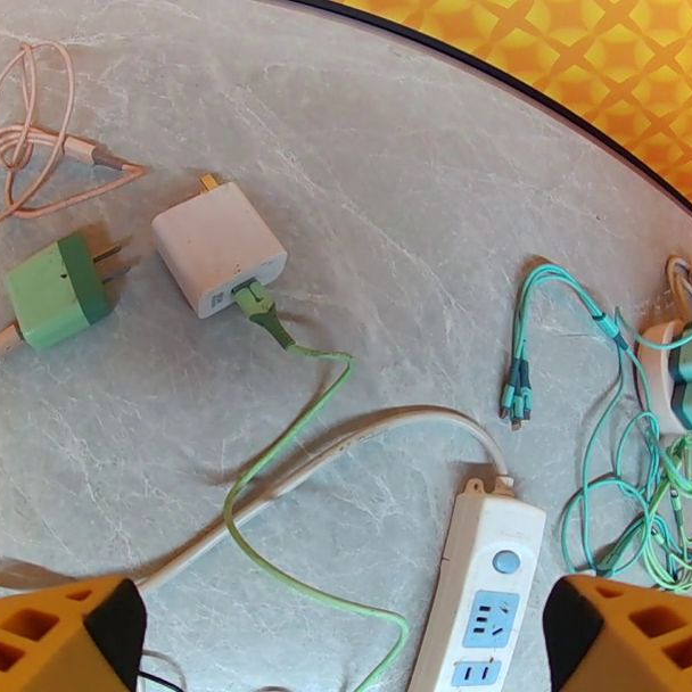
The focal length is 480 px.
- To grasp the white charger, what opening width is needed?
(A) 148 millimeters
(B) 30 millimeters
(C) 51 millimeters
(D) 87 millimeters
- C
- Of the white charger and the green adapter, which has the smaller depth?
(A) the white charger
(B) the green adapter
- B
